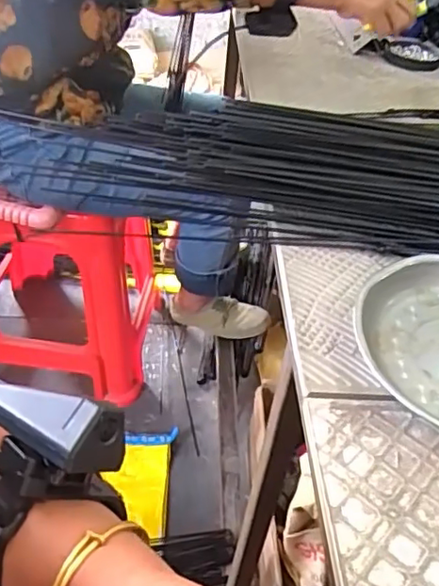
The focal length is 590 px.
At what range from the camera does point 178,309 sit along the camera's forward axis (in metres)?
1.39

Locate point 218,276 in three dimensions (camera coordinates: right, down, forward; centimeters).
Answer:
(-0.5, -3.2, 119.1)

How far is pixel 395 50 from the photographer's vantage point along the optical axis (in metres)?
0.96

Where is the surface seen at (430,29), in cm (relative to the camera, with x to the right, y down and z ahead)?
(36.3, -45.5, 103.2)

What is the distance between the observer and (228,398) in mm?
1229

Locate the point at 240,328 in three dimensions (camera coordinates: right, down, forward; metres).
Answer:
(0.046, 0.082, 1.336)

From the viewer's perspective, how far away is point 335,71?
0.91 m

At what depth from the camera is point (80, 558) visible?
0.770 feet

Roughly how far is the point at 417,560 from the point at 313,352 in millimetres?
155

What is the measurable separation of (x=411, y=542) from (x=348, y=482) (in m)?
0.05

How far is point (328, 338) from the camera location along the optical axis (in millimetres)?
443

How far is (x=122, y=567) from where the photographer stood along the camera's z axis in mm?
226

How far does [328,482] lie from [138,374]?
105.8 centimetres

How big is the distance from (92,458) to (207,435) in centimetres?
107.8

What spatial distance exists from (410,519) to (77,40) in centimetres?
90.9

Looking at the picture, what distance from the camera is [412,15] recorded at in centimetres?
86.5

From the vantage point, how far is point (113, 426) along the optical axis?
0.26 meters

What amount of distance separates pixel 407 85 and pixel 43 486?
805 mm
